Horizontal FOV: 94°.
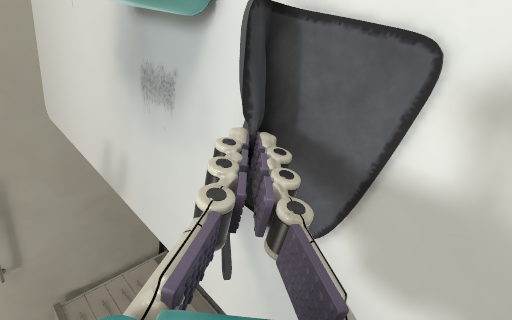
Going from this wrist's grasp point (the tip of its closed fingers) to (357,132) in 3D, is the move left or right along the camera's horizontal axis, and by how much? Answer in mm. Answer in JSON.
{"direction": "right", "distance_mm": 72}

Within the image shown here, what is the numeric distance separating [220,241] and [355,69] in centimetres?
13.4

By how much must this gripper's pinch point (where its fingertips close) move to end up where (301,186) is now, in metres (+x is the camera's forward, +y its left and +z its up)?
(0.048, -0.041, -0.023)

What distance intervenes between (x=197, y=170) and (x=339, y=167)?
174mm

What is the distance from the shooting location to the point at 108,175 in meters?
0.484

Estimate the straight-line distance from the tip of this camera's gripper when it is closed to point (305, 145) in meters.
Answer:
0.058

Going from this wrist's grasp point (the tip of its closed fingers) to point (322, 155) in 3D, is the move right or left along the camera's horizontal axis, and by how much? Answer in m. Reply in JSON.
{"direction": "right", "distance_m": 0.053}

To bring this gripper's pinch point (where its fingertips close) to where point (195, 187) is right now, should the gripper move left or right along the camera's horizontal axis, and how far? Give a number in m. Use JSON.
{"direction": "left", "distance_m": 0.071}

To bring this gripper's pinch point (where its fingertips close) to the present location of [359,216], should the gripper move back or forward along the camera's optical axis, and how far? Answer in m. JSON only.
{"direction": "forward", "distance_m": 0.025}

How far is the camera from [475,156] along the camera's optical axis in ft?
0.422

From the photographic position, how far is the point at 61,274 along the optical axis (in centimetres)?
175.9

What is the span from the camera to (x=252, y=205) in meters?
0.236

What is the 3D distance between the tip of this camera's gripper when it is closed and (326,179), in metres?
0.068

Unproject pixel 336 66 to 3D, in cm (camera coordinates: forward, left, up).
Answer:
(16.3, -5.4, 6.3)

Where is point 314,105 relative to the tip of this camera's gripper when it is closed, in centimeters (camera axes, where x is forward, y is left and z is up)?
(2.8, -4.7, 3.9)

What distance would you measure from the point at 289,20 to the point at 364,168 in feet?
0.384

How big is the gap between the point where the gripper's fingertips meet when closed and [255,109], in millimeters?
29

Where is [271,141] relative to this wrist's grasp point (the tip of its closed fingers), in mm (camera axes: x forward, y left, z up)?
(0, -13, 10)

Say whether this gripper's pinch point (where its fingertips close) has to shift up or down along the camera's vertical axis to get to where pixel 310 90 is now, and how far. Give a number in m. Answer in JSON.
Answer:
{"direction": "up", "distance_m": 0.049}

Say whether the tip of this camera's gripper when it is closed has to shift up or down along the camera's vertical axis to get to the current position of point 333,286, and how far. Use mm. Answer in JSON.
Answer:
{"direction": "down", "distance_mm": 38}
